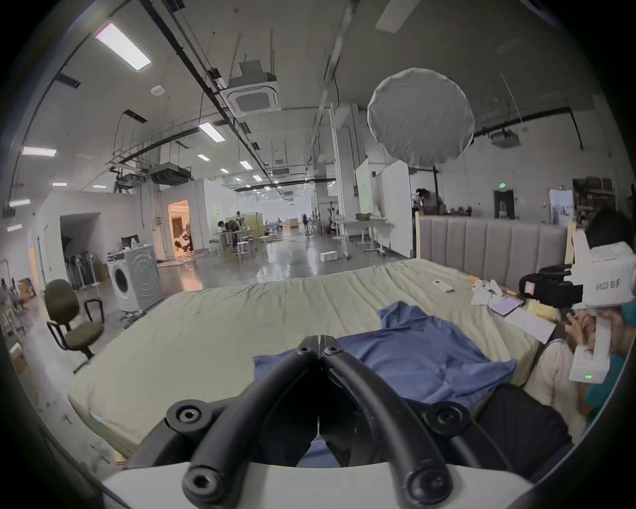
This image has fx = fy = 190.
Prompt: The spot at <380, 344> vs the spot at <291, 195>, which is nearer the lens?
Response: The spot at <380, 344>

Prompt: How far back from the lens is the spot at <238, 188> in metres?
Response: 7.50 m

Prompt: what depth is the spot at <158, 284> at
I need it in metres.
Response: 2.14 m

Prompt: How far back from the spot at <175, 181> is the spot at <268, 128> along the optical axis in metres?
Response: 0.89 m

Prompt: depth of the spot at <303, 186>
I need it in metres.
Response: 7.82 m

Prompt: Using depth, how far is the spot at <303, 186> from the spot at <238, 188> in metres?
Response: 2.85 m

